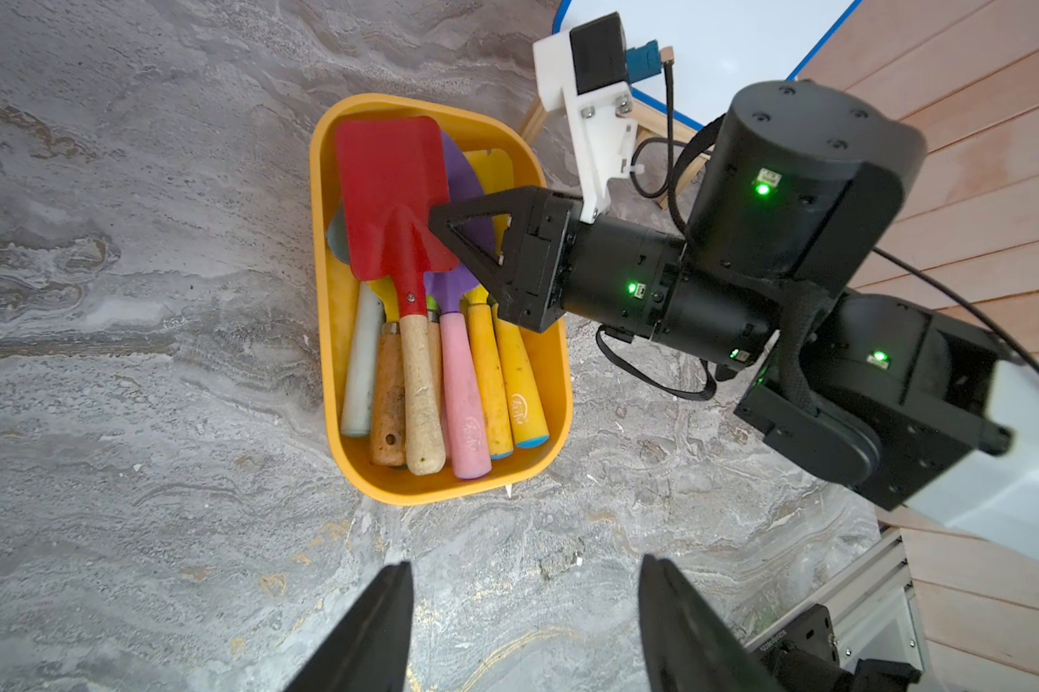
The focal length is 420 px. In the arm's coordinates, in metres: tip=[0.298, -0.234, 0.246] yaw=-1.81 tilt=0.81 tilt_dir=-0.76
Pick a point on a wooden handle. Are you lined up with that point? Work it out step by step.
Wooden handle: pixel (426, 447)
Where the gripper would land if lowered vertically: (388, 489)
Gap right in the image ~ 0.023 m
Gap up in the image ~ 0.021 m
Image right, in the arm's axes = (cos(yaw), sin(yaw)) = (cos(-1.81), sin(-1.81)) = (-0.237, -0.972)
Image up, in the arm's axes = (-sin(yaw), cos(yaw)) = (0.972, -0.237)
Move = gap right * image right + gap up * image up = 0.023 * (-0.237, -0.972) + 0.021 * (0.972, -0.237) = (0.015, -0.027) m
New position = tip + move = (0.298, -0.234) + (0.015, -0.027) = (0.313, -0.261) m
Distance to move = sqrt(0.015**2 + (-0.027)**2) = 0.031 m
Lined up (within 0.02 m)? 0.031 >= 0.02, so no
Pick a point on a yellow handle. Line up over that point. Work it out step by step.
Yellow handle: pixel (484, 353)
Where the gripper would land if lowered vertically: (388, 489)
Gap right in the image ~ 0.062 m
Gap up in the image ~ 0.081 m
Image right, in the arm's axes = (cos(yaw), sin(yaw)) = (cos(-1.81), sin(-1.81)) = (-0.237, -0.972)
Image up, in the arm's axes = (-sin(yaw), cos(yaw)) = (0.972, -0.237)
Move = gap right * image right + gap up * image up = 0.062 * (-0.237, -0.972) + 0.081 * (0.972, -0.237) = (0.064, -0.079) m
New position = tip + move = (0.298, -0.234) + (0.064, -0.079) = (0.362, -0.313) m
Distance to move = sqrt(0.064**2 + (-0.079)**2) = 0.102 m
Lined up before the move (within 0.02 m)? 0.102 >= 0.02, so no
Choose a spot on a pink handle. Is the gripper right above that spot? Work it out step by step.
Pink handle: pixel (463, 403)
Where the gripper would land if lowered vertically: (388, 489)
Gap right in the image ~ 0.044 m
Gap up in the image ~ 0.048 m
Image right, in the arm's axes = (cos(yaw), sin(yaw)) = (cos(-1.81), sin(-1.81)) = (-0.237, -0.972)
Image up, in the arm's axes = (-sin(yaw), cos(yaw)) = (0.972, -0.237)
Move = gap right * image right + gap up * image up = 0.044 * (-0.237, -0.972) + 0.048 * (0.972, -0.237) = (0.036, -0.054) m
New position = tip + move = (0.298, -0.234) + (0.036, -0.054) = (0.334, -0.288) m
Distance to move = sqrt(0.036**2 + (-0.054)**2) = 0.065 m
Lined up (within 0.02 m)? 0.065 >= 0.02, so no
